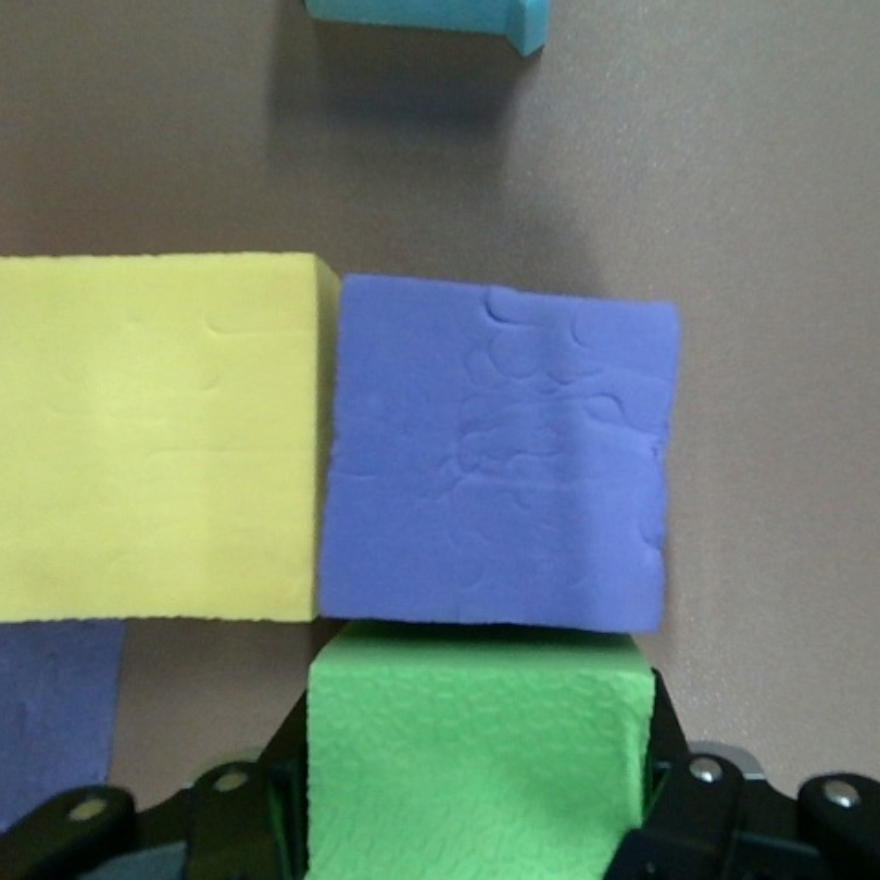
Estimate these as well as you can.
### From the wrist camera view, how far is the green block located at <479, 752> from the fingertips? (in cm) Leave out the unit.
4.5

